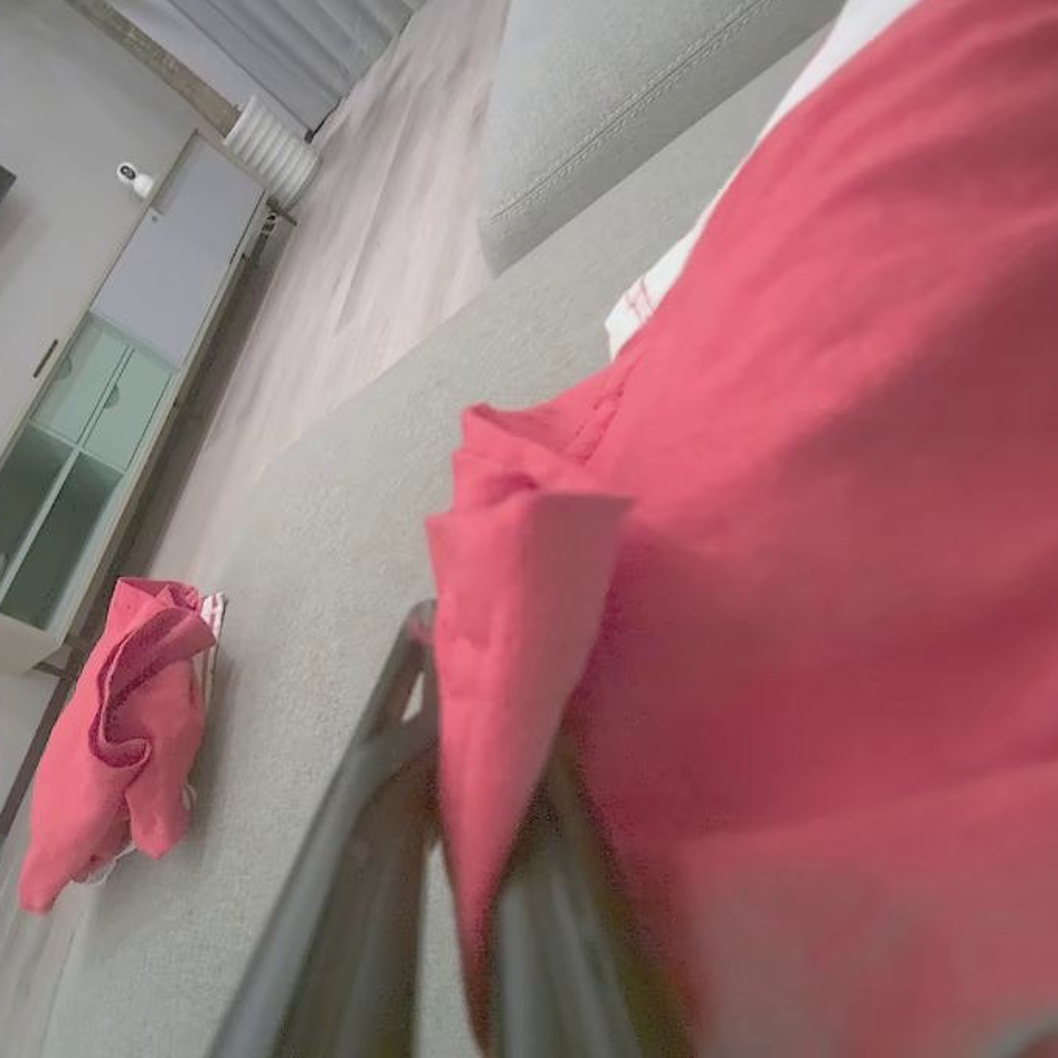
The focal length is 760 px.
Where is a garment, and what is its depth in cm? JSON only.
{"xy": [121, 745], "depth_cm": 34.4}
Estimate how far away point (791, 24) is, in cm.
41.3
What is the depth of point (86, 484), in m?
2.221
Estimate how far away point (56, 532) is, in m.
2.137
